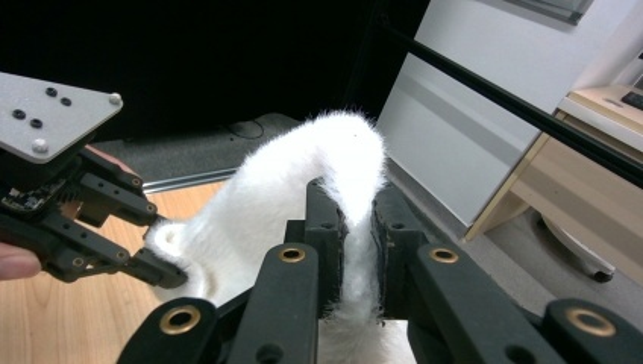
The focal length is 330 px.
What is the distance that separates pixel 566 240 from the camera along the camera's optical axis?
153.2 cm

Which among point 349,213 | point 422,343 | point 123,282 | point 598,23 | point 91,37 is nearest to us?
point 422,343

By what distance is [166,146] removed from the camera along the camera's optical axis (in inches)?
62.68

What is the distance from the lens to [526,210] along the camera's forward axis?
181.4 cm

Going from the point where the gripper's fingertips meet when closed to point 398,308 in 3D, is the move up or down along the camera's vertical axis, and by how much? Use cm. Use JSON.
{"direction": "down", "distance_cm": 2.5}

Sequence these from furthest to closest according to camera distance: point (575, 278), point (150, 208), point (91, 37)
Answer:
point (575, 278), point (91, 37), point (150, 208)

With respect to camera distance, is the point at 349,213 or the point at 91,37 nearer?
the point at 349,213

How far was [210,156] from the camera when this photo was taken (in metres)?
1.610

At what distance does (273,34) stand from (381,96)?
0.545 metres

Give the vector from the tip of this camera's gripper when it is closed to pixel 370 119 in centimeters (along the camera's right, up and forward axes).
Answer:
(21.9, 29.2, 139.4)

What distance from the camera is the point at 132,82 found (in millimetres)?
1308

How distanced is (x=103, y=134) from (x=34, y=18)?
19.46 inches

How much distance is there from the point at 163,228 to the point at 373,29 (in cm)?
128.6

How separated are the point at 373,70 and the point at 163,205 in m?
1.154

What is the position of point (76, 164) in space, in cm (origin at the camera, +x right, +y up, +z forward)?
(-15.6, 1.1, 20.8)

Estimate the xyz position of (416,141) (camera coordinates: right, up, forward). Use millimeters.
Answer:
(466, 195, 1611)

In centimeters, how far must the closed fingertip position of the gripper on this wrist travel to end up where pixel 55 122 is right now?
16.0

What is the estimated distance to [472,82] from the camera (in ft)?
3.365

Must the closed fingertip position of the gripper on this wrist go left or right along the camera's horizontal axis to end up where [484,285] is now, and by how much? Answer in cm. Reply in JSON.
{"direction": "right", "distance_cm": 2.1}

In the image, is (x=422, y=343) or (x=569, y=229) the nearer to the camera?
(x=422, y=343)

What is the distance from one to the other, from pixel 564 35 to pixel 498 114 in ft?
1.048

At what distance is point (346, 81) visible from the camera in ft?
4.785

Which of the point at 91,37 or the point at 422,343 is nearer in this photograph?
the point at 422,343

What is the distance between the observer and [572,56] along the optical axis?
103.8cm

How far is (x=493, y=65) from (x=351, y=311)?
1.398 metres

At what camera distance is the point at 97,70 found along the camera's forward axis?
1214 mm

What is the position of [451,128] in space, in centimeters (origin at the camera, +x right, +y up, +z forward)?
(57.0, 23.4, 144.0)
